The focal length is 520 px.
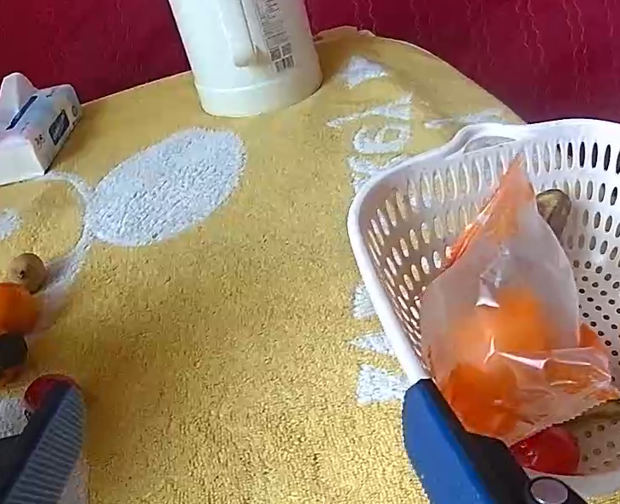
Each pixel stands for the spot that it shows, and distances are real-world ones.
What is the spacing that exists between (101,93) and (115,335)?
0.698 meters

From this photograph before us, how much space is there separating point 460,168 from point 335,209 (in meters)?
0.111

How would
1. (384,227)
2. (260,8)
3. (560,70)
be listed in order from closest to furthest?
(384,227) → (260,8) → (560,70)

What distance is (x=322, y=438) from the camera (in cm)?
20.9

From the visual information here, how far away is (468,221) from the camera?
0.795 feet

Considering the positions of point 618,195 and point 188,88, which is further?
point 188,88

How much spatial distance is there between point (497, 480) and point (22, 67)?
977mm

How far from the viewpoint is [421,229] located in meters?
0.235

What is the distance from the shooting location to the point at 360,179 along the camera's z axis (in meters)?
0.348

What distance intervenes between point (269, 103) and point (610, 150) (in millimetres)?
308

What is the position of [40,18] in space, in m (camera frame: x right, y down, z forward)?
(-0.464, -0.419, 0.767)

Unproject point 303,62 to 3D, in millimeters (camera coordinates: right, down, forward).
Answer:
(-3, -174, 461)

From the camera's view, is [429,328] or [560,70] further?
[560,70]

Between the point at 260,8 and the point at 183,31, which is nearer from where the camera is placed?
the point at 260,8

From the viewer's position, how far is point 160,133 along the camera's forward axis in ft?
1.560

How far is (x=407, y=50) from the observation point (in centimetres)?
53.4

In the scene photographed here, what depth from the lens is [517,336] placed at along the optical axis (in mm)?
141

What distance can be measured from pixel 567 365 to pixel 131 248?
0.286 meters

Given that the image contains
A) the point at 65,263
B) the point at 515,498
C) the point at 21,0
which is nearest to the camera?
the point at 515,498

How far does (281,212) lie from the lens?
0.338m

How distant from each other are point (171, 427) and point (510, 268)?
0.162 m

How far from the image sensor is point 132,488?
0.657 ft

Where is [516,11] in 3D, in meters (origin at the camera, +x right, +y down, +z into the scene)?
(0.384, -0.425, 0.817)
